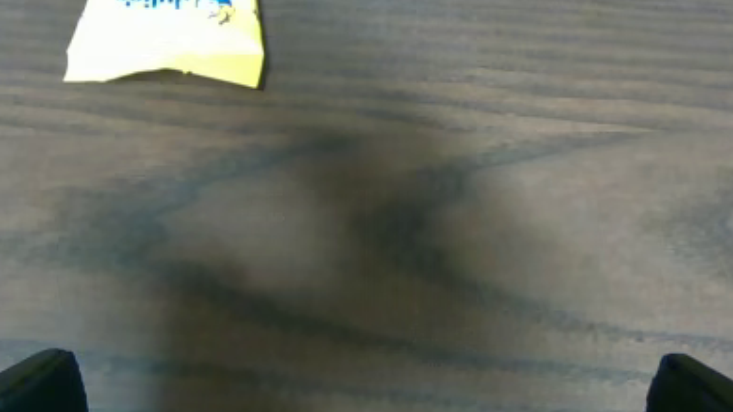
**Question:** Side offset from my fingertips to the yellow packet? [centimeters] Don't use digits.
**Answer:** Six centimetres to the left.

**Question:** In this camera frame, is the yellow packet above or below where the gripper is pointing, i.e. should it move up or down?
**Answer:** Up.

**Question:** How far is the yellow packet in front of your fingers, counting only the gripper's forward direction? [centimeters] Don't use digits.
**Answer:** Fourteen centimetres.

